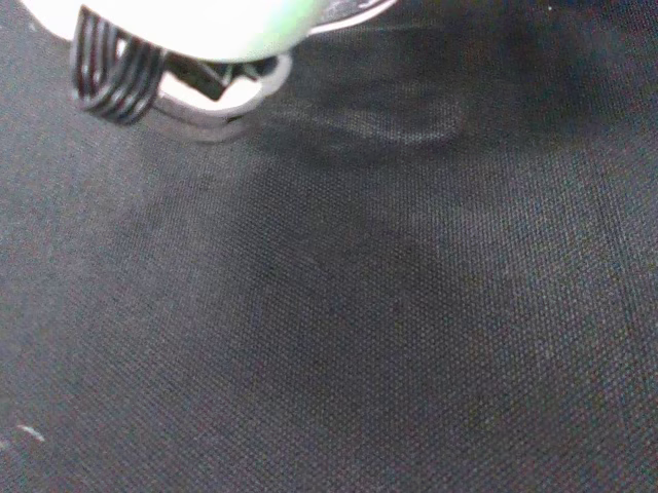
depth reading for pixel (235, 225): 13.0 cm
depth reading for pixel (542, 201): 11.8 cm
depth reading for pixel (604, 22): 14.1 cm
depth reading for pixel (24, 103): 16.8 cm
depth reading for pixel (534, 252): 11.3 cm
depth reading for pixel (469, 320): 10.8 cm
